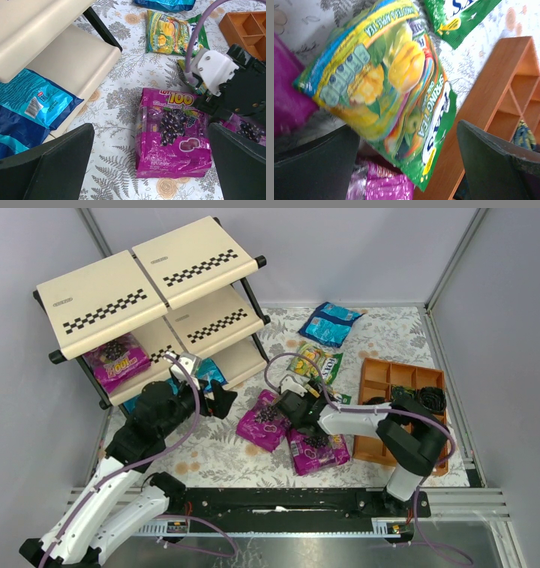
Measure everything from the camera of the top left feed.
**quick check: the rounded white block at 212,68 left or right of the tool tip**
right

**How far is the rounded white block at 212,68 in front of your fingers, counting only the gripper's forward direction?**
5.7 inches

